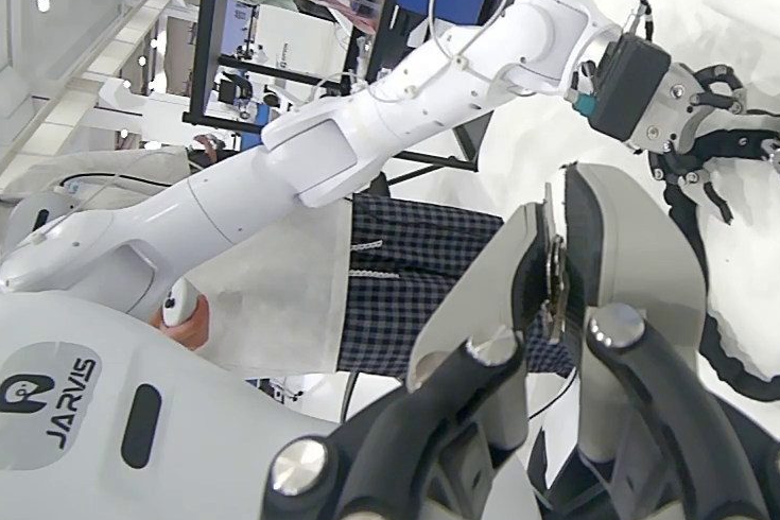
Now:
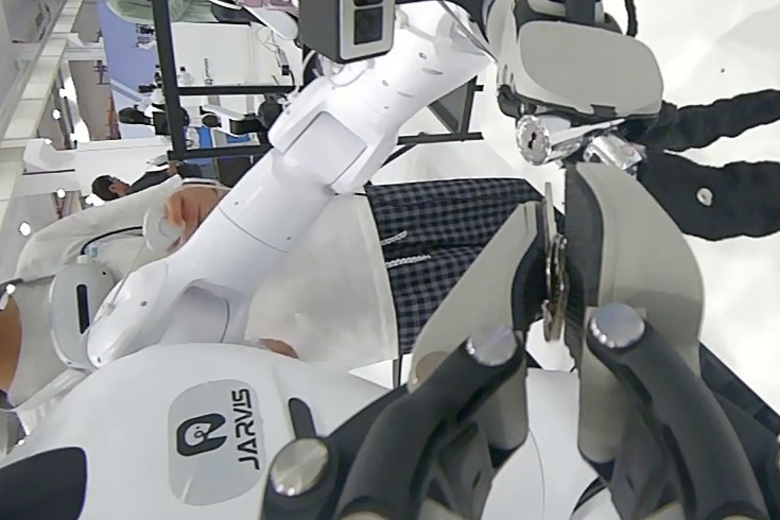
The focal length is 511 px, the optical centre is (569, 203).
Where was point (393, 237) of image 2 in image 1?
[365, 245]
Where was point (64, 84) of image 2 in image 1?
[157, 36]
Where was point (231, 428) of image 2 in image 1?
[56, 396]
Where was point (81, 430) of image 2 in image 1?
out of view
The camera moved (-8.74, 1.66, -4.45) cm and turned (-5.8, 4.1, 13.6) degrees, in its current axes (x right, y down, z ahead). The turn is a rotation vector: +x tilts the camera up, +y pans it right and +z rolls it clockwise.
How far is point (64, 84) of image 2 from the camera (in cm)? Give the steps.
In image 1: (157, 36)
Lens distortion: too large to triangulate
Depth by eye: about 481.9 cm
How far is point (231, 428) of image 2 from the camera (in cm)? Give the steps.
In image 1: (56, 396)
Lens distortion: too large to triangulate
Depth by eye: about 36.0 cm
